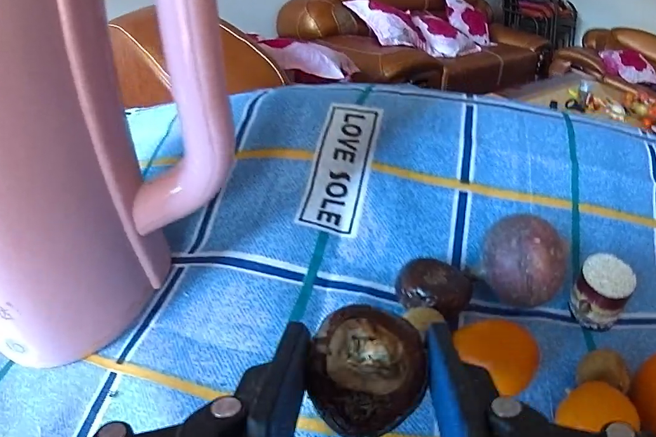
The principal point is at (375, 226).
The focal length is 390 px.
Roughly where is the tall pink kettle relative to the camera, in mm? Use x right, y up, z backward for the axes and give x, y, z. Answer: (-136, 7, -120)
